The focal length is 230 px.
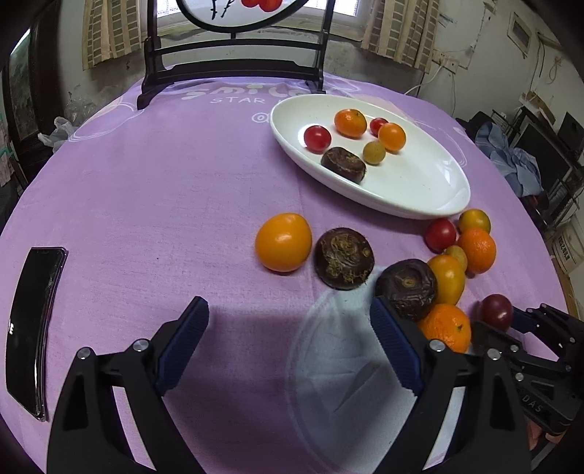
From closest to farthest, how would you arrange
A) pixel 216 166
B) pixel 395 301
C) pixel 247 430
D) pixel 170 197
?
pixel 247 430
pixel 395 301
pixel 170 197
pixel 216 166

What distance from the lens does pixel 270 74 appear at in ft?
1.157

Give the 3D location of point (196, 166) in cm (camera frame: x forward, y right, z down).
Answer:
(20.2, -9.2, -7.4)

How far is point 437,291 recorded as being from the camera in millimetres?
119

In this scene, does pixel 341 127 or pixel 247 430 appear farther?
pixel 341 127

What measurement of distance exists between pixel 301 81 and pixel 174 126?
1.006 feet

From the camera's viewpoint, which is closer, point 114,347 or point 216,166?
point 114,347

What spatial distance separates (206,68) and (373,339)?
0.505 metres

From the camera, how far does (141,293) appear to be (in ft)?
0.409

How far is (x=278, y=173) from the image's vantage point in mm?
207

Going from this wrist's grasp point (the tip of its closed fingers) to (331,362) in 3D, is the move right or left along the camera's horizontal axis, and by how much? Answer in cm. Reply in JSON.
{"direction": "right", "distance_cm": 2.6}

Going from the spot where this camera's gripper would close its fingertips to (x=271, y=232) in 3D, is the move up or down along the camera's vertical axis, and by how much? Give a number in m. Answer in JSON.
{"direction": "up", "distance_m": 0.039}

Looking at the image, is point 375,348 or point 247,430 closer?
point 247,430

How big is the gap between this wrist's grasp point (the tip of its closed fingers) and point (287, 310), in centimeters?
1.0

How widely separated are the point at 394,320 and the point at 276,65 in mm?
460

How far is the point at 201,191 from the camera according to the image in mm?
183

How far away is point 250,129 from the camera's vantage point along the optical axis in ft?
0.823

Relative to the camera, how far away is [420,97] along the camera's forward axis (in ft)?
2.834

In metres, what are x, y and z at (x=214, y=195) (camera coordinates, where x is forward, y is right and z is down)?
(0.181, -0.064, -0.038)

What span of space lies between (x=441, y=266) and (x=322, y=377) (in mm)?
110

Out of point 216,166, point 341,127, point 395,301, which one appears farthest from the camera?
point 341,127

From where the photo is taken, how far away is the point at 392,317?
0.091 m

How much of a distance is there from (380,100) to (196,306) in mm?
493

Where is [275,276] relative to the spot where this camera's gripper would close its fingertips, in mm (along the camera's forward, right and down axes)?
(17, -8, -11)

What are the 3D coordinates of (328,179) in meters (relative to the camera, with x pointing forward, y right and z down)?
(0.167, 0.031, -0.047)

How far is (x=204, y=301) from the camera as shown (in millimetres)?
111

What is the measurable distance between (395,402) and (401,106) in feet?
1.738
